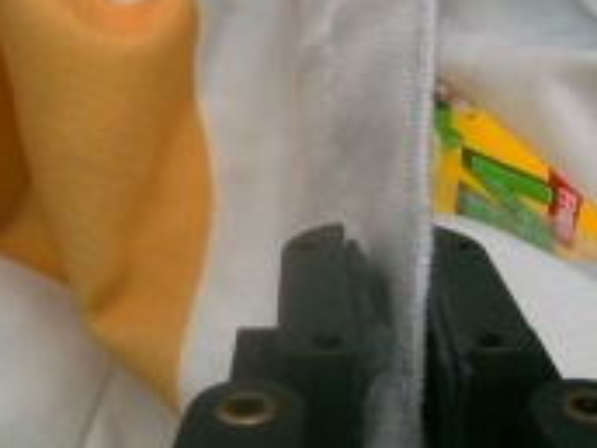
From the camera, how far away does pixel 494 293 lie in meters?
0.087

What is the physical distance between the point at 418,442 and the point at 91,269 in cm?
8.9

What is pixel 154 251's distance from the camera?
6.17 inches

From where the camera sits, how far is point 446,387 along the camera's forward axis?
0.257 ft

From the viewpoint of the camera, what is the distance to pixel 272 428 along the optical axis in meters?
0.067

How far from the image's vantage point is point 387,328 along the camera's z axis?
9.0cm

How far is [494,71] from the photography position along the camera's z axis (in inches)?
9.52

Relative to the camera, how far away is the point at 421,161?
3.63 inches

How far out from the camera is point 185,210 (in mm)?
155

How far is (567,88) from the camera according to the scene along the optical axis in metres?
0.237

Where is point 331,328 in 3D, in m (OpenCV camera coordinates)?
(0.004, 0.011, 0.081)

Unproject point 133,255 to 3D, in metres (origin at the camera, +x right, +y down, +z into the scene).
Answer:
(-0.034, 0.007, 0.156)

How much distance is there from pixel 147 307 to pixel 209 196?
0.089 ft

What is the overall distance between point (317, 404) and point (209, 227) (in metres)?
0.085

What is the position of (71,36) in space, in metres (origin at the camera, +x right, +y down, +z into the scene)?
(-0.041, -0.034, 0.136)
